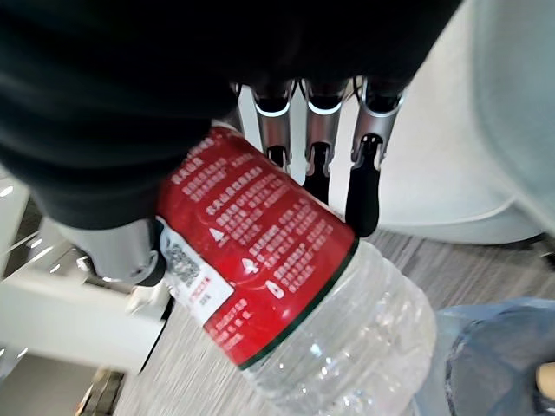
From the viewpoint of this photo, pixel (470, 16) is 9 in away.
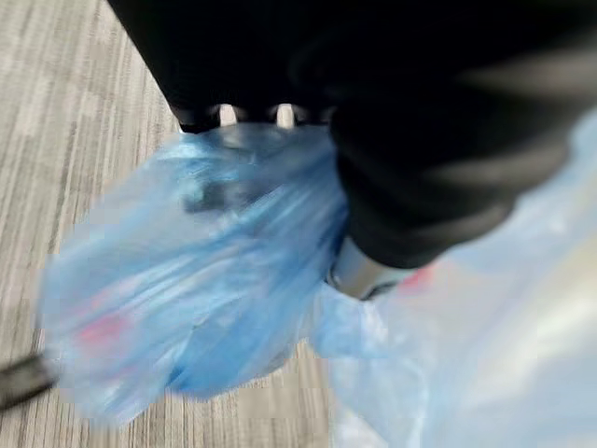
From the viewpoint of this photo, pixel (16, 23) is 22 in away.
